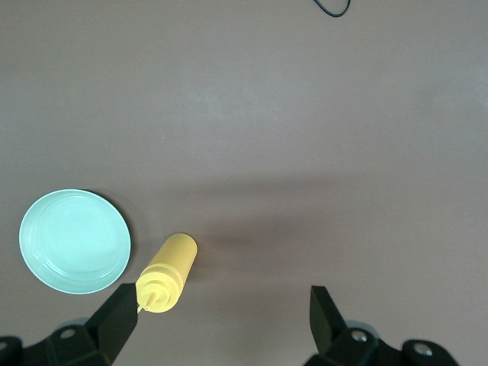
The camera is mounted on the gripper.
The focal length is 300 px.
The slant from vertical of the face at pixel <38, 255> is 60 deg.
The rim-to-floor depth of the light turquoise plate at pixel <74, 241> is 1.8 centimeters.
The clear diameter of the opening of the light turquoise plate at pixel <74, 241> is 18.6 centimeters.
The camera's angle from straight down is 8 deg.
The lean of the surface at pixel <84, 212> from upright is 88 deg.
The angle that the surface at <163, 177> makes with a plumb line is 90 deg.
